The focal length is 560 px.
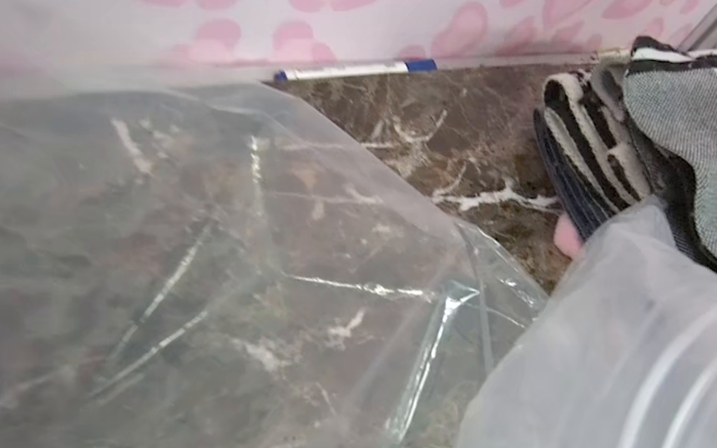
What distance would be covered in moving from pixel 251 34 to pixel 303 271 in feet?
0.565

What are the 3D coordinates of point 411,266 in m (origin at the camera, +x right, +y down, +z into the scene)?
(0.035, 0.025, 0.352)

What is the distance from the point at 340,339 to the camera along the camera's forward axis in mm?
312

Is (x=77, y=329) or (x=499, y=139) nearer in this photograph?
(x=77, y=329)

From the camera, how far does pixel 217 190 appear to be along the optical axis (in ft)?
1.101

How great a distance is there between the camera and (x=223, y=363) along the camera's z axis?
28.7cm

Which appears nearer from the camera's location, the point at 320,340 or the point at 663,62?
the point at 320,340

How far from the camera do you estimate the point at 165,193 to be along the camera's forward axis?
325 mm

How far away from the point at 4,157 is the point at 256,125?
13.1cm

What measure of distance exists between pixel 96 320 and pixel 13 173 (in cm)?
8.7

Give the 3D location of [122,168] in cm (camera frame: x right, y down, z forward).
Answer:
(-12.6, -2.9, 32.5)

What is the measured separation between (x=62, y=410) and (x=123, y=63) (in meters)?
0.206

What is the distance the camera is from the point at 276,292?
1.031 feet

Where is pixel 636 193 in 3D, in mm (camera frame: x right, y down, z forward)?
(184, -19, 348)

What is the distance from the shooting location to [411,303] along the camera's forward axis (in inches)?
13.28

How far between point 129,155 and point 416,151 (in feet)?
0.604

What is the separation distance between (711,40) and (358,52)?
510 mm

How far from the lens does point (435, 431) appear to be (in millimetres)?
301

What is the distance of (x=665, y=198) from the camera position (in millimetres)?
317

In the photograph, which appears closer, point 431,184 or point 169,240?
point 169,240

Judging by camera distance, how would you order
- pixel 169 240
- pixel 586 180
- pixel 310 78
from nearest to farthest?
pixel 169 240
pixel 586 180
pixel 310 78

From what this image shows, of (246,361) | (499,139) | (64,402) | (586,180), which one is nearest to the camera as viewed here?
(64,402)

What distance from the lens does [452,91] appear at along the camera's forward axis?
1.491 feet
